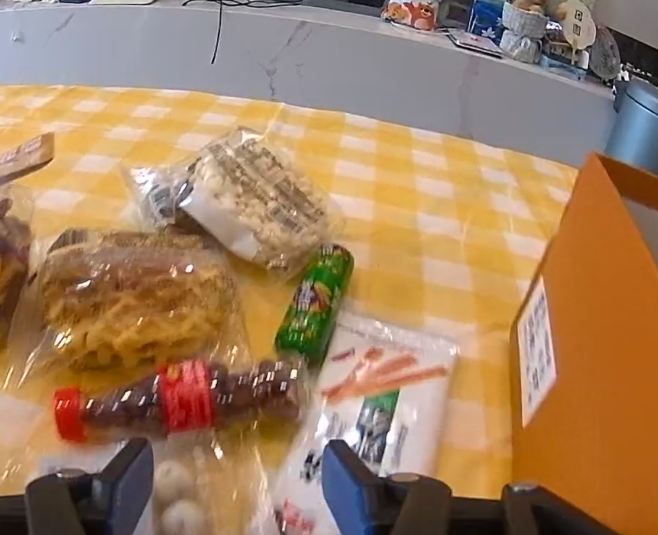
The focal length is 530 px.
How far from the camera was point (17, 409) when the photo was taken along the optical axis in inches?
7.66

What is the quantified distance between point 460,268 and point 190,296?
0.573 ft

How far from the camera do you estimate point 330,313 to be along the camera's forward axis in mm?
252

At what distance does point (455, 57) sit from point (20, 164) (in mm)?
1384

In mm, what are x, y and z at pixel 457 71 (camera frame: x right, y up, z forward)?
(368, 543, 1418)

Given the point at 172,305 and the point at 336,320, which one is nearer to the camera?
the point at 172,305

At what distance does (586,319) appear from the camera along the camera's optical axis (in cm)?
18.6

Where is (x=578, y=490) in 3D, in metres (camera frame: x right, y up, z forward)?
(0.082, -0.067, 0.150)

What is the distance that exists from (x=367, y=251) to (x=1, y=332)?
209 mm

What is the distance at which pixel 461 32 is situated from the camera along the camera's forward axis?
1527 mm

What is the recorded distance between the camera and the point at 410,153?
0.46 meters

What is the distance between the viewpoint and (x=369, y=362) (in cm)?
24.1

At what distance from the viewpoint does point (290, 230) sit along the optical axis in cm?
28.0

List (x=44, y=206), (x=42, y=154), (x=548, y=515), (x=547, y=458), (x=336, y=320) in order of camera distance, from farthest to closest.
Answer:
(x=44, y=206) → (x=336, y=320) → (x=42, y=154) → (x=547, y=458) → (x=548, y=515)

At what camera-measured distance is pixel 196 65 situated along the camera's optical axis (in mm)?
1440

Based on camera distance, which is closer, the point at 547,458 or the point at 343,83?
the point at 547,458

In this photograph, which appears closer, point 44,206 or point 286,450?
point 286,450

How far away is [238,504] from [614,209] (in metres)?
0.18

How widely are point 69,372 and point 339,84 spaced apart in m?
1.37

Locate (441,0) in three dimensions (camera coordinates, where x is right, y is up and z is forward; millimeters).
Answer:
(362, 801, 1478)

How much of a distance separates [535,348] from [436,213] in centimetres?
16.4

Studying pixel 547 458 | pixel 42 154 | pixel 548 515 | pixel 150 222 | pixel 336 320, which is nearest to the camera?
pixel 548 515

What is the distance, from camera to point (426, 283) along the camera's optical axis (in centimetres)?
31.3
